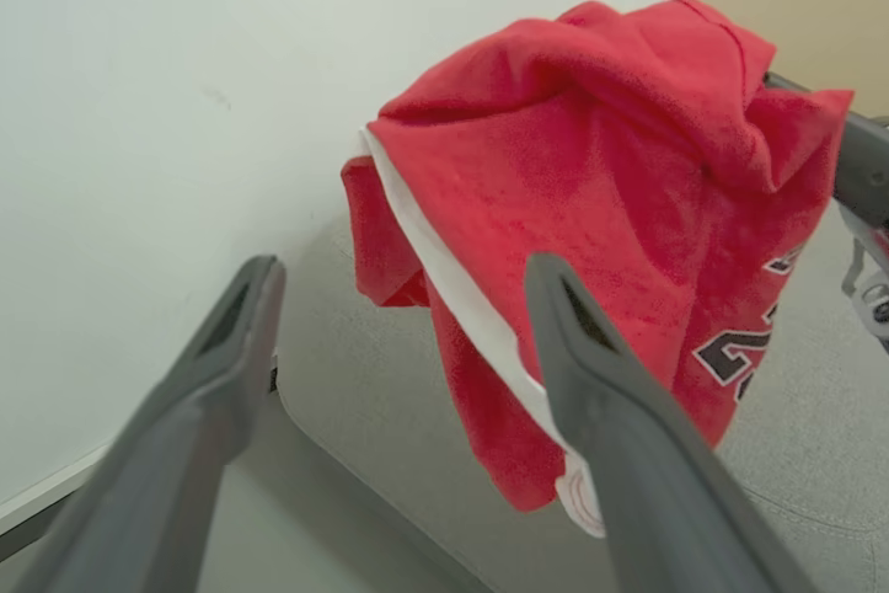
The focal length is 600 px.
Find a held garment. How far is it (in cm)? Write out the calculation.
Pixel: (611, 161)
Edge pixels: (377, 119), (767, 348)
Apparent size = √((767 - 377)² + (348 - 119)²) = 452 px
True size ≈ 14.1 cm
Depth = focal length × true size / apparent size = 600 × 14.1 / 452 = 18.7 cm
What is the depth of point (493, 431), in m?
0.184
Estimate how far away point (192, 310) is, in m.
0.673
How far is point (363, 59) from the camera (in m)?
0.753
